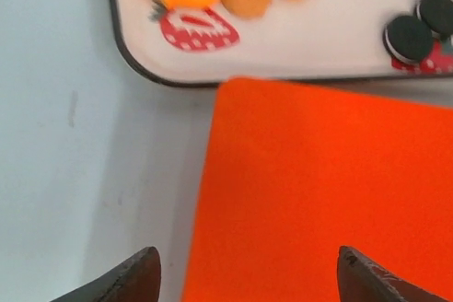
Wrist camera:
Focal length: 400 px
(1) Can the hand, opened 5.8 cm, get around the black cookie seen at (409, 42)? True or false?
Solution: true
(2) Estimate how far from the lens the golden round cookie seen at (251, 9) is. Answer in a sentence.
Solution: Measured from the camera, the golden round cookie seen at (251, 9) is 31.3 cm away.
(3) Guess how far the black cookie seen at (409, 42) is from the lens. Answer in a sentence.
Solution: The black cookie seen at (409, 42) has a depth from the camera of 34.1 cm.
